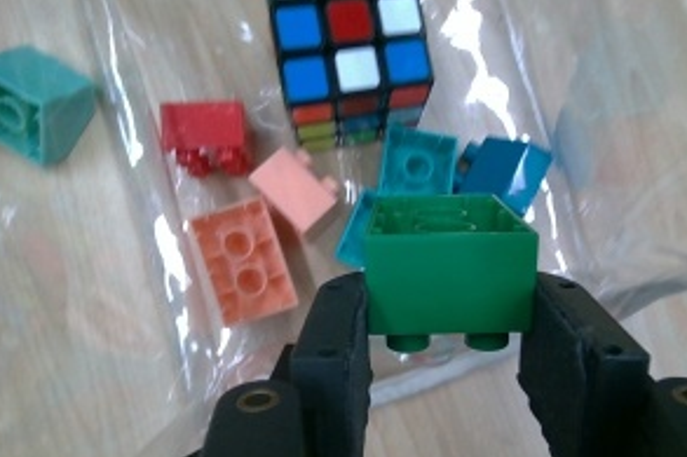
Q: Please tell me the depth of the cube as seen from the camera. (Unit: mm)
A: The cube sits about 182 millimetres away.
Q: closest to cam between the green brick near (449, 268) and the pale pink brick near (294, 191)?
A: The green brick is the nearer one.
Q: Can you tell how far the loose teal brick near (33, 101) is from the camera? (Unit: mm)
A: 194 millimetres from the camera.
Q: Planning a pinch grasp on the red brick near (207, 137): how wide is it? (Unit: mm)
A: Around 32 millimetres, I'd say.
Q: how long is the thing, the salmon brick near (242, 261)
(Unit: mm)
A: It's 47 millimetres long.
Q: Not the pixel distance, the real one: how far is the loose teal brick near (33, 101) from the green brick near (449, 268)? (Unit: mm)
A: Approximately 193 millimetres.
